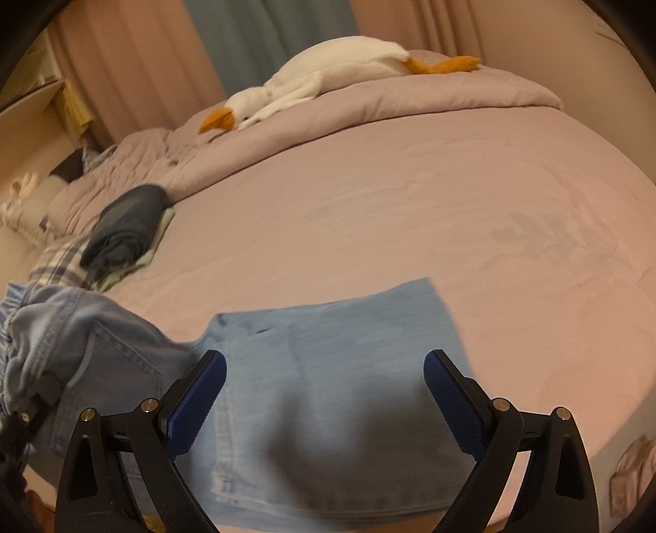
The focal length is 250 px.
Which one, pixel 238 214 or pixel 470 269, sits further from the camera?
pixel 238 214

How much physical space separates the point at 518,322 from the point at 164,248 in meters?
0.580

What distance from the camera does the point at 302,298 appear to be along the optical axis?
25.6 centimetres

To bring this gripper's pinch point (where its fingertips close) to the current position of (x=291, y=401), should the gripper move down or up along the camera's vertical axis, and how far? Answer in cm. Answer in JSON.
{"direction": "down", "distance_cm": 6.2}

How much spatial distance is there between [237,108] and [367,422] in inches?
33.51

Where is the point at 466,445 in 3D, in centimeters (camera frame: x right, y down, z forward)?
(4.7, 5.6, 6.3)

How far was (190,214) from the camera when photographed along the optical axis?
0.498 meters

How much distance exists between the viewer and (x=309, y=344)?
213 mm

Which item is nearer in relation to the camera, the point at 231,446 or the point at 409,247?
the point at 231,446

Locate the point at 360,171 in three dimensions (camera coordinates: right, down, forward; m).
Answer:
(0.053, -0.173, 0.375)

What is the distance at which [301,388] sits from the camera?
193 mm

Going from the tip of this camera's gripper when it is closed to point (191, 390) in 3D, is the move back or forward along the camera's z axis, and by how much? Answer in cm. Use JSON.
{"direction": "back", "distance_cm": 5.4}

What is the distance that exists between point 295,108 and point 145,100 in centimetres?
116.3

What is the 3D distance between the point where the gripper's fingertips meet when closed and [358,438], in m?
0.085

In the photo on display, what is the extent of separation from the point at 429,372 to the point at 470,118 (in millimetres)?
576

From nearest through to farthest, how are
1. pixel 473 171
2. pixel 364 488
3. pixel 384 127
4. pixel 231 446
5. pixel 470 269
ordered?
pixel 364 488, pixel 231 446, pixel 470 269, pixel 473 171, pixel 384 127

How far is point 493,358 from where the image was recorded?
0.159 m

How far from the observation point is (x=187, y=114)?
102.7 cm

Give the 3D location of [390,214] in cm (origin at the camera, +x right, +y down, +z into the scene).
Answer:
(7.7, -8.0, 29.3)

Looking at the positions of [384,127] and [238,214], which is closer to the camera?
[238,214]

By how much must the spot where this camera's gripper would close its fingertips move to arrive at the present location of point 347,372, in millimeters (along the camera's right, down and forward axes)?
(15, 36, 61)

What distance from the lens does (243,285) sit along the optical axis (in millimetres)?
296

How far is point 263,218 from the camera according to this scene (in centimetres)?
37.4

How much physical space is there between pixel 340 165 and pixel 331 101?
0.781ft

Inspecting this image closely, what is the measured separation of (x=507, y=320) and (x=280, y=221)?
30.9 cm

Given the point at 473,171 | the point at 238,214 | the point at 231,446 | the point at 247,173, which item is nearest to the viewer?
the point at 231,446

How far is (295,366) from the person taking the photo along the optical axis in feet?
0.677
